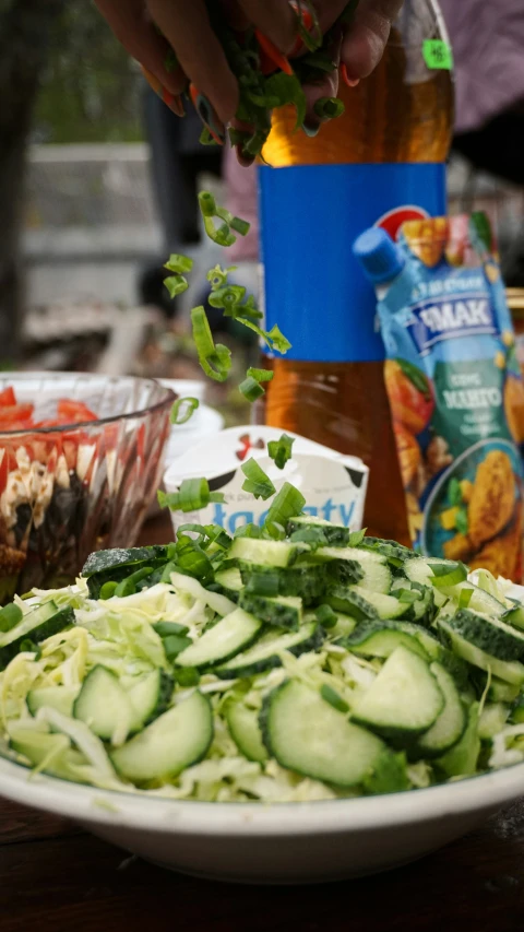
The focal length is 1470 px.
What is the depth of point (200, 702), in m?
0.464
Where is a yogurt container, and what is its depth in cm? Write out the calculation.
Pixel: (301, 471)
Edge pixels: (166, 473), (367, 482)
Size in pixels = sqrt((367 - 166)^2 + (482 - 473)^2) = 201 px
Actual size ≈ 8.9 cm
Distance = focal length * actual size / size in pixels = 1470 * 8.9 / 201 = 65.1 cm
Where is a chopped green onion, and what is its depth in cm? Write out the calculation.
Pixel: (209, 349)
Edge pixels: (193, 307), (223, 380)
Size in pixels = sqrt((223 - 193)^2 + (380 - 307)^2) = 79 px
Actual size ≈ 2.9 cm
Distance = focal length * actual size / size in pixels = 1470 * 2.9 / 79 = 54.0 cm
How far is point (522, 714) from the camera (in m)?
0.482
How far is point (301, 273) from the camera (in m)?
0.729
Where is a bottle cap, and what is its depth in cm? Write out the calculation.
Pixel: (378, 255)
Edge pixels: (365, 231), (391, 279)
Size in pixels = sqrt((391 - 365)^2 + (279 - 231)^2) = 55 px
Actual size ≈ 2.6 cm
Distance = focal length * actual size / size in pixels = 1470 * 2.6 / 55 = 69.5 cm
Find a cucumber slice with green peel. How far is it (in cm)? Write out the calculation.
Pixel: (317, 736)
Edge pixels: (264, 703), (372, 773)
Size in pixels = sqrt((372 - 264)^2 + (773 - 703)^2) = 129 px
Actual size ≈ 4.0 cm
Distance = focal length * actual size / size in pixels = 1470 * 4.0 / 129 = 45.6 cm
